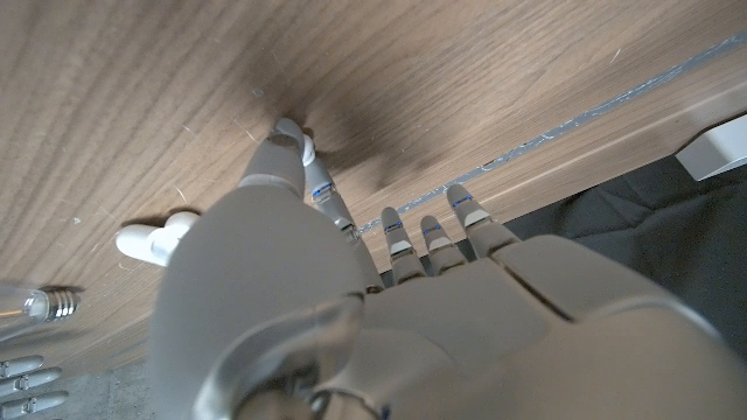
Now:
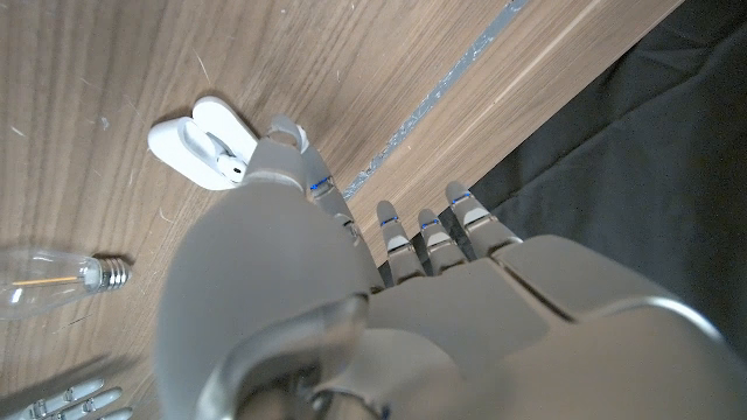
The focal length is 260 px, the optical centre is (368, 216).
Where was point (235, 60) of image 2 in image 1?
[213, 189]
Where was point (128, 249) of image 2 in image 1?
[81, 283]
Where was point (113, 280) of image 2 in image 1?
[60, 313]
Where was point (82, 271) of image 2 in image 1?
[27, 304]
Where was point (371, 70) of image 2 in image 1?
[345, 194]
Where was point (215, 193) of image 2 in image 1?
hidden
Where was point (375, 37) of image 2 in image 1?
[351, 179]
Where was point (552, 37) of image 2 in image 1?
[520, 179]
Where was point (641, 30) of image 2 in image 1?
[602, 177]
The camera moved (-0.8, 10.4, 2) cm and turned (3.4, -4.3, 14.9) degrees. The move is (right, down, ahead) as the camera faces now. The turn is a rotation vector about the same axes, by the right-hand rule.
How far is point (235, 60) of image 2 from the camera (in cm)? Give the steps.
Same point in image 1: (213, 189)
Lens distortion: small, but non-square pixels can throw off triangulation
Depth by eye: about 15.4 cm
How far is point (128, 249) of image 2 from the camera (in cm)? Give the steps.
Same point in image 1: (81, 283)
Lens distortion: small
Without the rotation = (81, 283) rotated by (-3.4, 4.3, -14.9) degrees = (141, 360)
Shift in y = 360 - 249 = 111 px
Pixels from centre = 360 - 216 = 144 px
Depth = (focal length * move down - pixels from centre * move ahead) / shift = (260 * 10.4 - 144 * 2) / 111 = (2704 - 288) / 111 = 2416 / 111 = 21.8 cm
